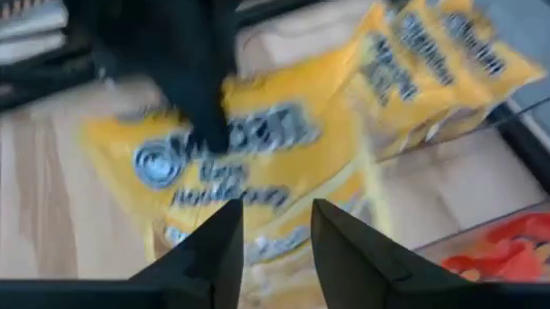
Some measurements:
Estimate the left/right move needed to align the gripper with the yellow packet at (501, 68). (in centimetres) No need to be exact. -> 22 centimetres right, roughly.
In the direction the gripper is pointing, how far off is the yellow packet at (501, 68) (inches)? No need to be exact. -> Around 8 inches forward.
